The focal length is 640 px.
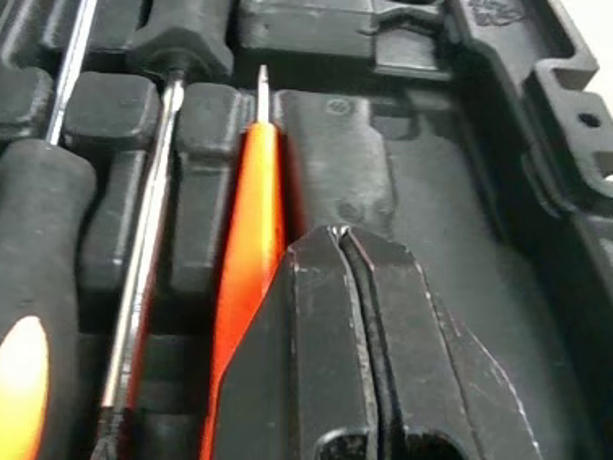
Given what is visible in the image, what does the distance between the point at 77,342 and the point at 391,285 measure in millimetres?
55

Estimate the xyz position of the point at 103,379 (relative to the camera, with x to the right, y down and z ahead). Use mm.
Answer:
(-31, 23, 98)

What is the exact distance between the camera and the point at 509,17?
169mm

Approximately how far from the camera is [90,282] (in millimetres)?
107

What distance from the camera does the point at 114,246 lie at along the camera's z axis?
111mm

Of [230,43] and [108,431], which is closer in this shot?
[108,431]

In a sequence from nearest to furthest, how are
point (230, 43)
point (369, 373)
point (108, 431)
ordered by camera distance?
point (369, 373) < point (108, 431) < point (230, 43)

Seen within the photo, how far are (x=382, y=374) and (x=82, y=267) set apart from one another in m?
0.065

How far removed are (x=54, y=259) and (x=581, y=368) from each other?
95 mm

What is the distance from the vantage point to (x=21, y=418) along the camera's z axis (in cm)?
8.5

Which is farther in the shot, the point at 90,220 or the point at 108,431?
the point at 90,220

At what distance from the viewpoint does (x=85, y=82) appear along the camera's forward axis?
131 millimetres

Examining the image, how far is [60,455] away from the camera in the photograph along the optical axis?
88 mm

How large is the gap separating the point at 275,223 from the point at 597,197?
63 millimetres

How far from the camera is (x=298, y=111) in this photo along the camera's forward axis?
0.134 metres

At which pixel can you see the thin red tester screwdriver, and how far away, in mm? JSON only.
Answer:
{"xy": [246, 247], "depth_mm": 110}

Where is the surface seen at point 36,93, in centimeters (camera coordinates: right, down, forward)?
(-5.4, -2.7, 12.6)

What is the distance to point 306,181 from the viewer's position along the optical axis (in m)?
0.122
